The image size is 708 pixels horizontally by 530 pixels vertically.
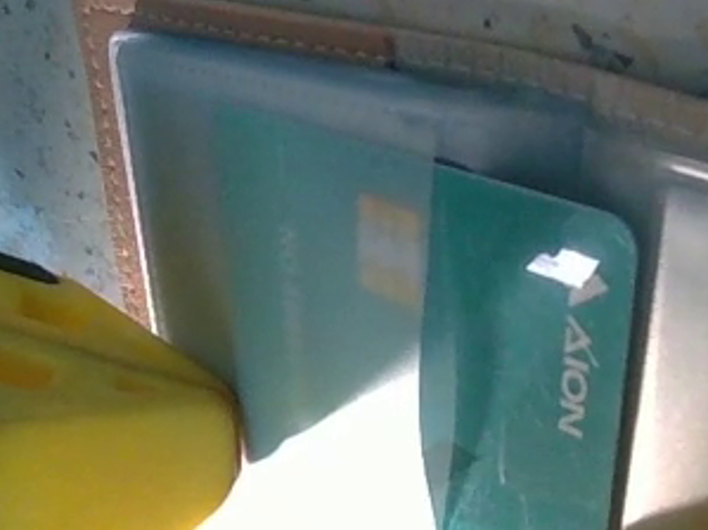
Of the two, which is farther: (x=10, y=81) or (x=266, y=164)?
(x=10, y=81)

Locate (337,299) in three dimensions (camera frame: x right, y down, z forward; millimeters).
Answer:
(-2, 4, 109)

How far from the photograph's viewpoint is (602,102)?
0.265 ft

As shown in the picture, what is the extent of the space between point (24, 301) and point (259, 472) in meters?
0.041

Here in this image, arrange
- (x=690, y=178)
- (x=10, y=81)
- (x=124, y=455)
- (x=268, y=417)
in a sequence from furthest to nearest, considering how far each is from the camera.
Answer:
(x=10, y=81) > (x=268, y=417) > (x=124, y=455) > (x=690, y=178)

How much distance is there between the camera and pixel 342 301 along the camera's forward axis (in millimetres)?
108

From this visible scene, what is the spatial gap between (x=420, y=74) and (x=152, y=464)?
0.183ft

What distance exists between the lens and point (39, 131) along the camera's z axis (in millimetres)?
169

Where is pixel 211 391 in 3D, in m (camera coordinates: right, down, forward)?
(-0.018, 0.017, 0.123)

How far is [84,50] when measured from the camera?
14.2 centimetres

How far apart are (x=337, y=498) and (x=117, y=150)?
0.199 ft

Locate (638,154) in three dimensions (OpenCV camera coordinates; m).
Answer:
(0.024, -0.009, 0.077)

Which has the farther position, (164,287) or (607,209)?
(164,287)

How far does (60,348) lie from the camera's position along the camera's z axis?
117 mm

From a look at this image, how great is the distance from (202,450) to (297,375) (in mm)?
15

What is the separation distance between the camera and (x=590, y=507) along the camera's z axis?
0.302 feet

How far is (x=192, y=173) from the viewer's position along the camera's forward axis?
121 millimetres

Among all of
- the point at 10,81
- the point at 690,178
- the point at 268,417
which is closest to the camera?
the point at 690,178

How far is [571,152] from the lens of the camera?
80 millimetres

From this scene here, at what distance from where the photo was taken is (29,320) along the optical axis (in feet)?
0.405

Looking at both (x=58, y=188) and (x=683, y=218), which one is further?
(x=58, y=188)

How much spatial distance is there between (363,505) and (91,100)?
2.91 inches

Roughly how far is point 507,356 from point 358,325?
0.021m
